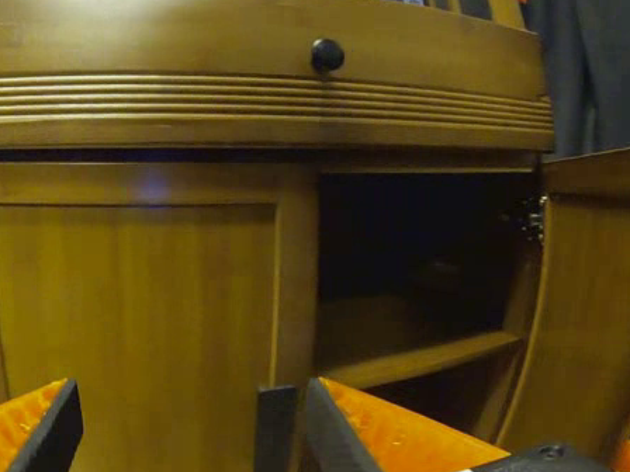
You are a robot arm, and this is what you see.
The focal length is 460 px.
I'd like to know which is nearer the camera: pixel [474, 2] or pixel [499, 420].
Pixel [499, 420], by the look of it.
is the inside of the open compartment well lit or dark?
mostly dark
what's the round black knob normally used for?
pulling a drawer open
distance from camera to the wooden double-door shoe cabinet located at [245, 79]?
Looks like 11.0 in.
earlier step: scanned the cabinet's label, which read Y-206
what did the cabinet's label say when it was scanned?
Y-206
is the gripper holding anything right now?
no, there's nothing between its fingers.
